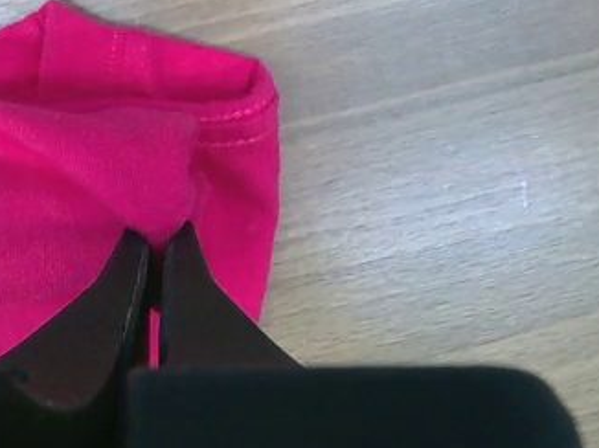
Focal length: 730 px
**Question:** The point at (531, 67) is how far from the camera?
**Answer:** 7.5 in

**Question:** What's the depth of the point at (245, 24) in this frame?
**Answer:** 7.0 in

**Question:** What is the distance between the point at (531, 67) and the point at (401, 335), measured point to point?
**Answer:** 3.1 in

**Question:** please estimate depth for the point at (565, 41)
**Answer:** 7.4 in

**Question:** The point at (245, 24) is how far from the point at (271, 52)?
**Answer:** 0.4 in

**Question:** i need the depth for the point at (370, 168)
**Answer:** 7.6 in

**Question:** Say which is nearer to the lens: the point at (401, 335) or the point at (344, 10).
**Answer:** the point at (344, 10)

